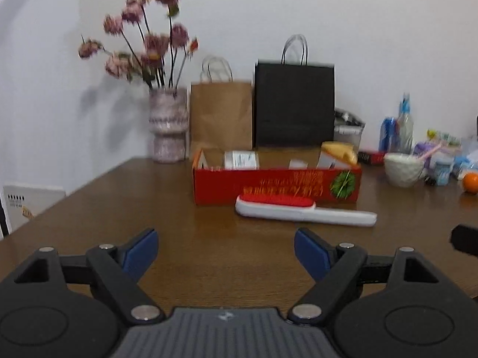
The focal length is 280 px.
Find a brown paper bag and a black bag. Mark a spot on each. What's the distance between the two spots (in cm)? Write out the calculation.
Brown paper bag: pixel (221, 121), depth ~ 89.8 cm
Black bag: pixel (293, 97), depth ~ 83.3 cm
Difference in the image plane ~ 23.8 cm
Depth difference = 89.8 - 83.3 = 6.5 cm
Straight-line distance = sqrt(difference in the image plane**2 + depth difference**2) = sqrt(23.8**2 + 6.5**2) = 24.7 cm
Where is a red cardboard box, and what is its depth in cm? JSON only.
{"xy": [217, 185], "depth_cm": 49.6}
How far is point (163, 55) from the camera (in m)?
0.746
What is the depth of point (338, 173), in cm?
50.0
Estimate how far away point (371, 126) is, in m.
0.953
